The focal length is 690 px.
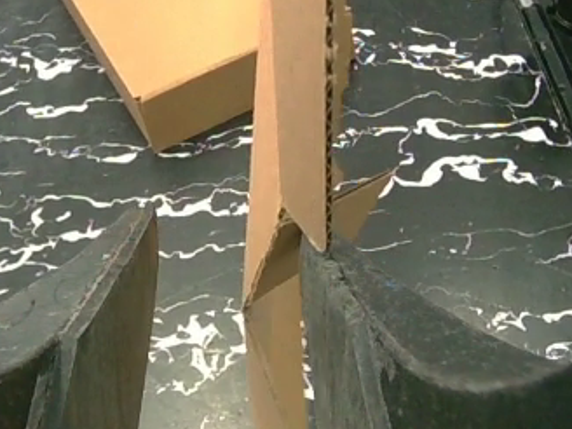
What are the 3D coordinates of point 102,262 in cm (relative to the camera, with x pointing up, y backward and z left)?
(-0.8, -11.1, 3.0)

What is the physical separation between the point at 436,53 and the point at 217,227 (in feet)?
0.807

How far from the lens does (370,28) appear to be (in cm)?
59.7

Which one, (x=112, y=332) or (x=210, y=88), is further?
(x=210, y=88)

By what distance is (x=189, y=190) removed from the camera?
506mm

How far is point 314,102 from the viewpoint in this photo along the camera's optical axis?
12.4cm

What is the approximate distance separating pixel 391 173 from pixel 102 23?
0.257 meters

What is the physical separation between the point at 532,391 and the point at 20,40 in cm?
64.9

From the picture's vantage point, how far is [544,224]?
48.0 cm

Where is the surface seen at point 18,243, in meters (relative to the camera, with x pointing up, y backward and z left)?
(-0.021, -0.484, 0.193)

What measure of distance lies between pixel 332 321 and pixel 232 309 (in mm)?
352

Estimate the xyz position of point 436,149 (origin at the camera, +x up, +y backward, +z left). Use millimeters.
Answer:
(50, -519, -112)

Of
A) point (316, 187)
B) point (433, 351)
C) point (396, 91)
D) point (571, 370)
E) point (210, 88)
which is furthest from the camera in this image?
point (396, 91)

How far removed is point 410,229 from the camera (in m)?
0.480

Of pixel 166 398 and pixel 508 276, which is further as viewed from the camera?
pixel 508 276

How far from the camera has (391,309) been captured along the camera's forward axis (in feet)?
0.311

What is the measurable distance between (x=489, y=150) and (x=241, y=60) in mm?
195

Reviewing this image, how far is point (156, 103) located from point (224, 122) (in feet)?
0.233

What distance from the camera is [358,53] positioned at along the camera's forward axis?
581 millimetres

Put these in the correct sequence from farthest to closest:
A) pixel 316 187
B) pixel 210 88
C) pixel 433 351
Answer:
pixel 210 88, pixel 316 187, pixel 433 351

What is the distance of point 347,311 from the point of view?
9.5 centimetres

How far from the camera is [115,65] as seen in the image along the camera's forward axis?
49.8 centimetres
